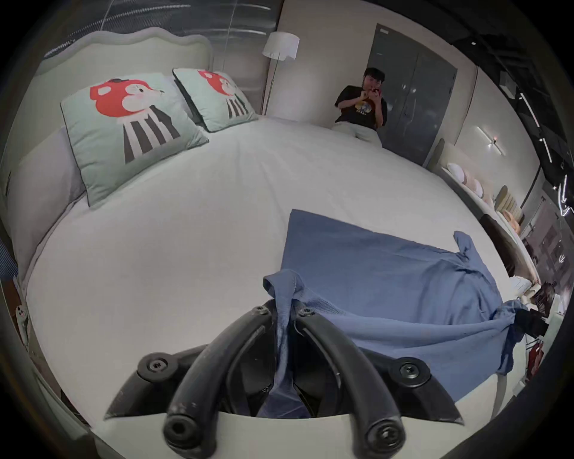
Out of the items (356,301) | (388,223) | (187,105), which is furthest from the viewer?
(187,105)

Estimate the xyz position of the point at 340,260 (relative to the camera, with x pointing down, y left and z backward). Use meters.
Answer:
(0.043, -0.073, -0.224)

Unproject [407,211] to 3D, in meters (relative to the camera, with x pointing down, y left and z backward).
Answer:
(-0.047, -0.323, -0.382)

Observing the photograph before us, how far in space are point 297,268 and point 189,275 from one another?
0.134m

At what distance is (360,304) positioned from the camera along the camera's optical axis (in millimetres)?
177

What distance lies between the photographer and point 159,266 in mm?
175

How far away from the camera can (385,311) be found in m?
0.171

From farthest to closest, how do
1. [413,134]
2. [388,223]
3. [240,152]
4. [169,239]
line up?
[413,134] → [240,152] → [388,223] → [169,239]

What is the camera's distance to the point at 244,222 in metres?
0.255

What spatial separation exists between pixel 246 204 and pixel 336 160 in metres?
0.391

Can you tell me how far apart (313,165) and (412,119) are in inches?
108.02

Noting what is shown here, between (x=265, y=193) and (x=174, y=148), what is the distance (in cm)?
31.9

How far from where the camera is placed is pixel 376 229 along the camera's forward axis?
0.297m

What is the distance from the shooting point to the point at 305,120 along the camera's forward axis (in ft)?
7.203

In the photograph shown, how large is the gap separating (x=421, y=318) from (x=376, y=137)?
57.48 inches

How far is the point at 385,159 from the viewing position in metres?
0.748

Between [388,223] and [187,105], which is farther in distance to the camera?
[187,105]

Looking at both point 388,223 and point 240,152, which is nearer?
point 388,223

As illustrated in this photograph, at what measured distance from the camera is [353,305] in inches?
6.88

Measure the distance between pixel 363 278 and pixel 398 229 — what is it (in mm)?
183

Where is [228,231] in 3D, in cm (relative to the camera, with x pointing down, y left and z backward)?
(0.3, 8.5, -23.6)

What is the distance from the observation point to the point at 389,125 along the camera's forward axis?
2003mm
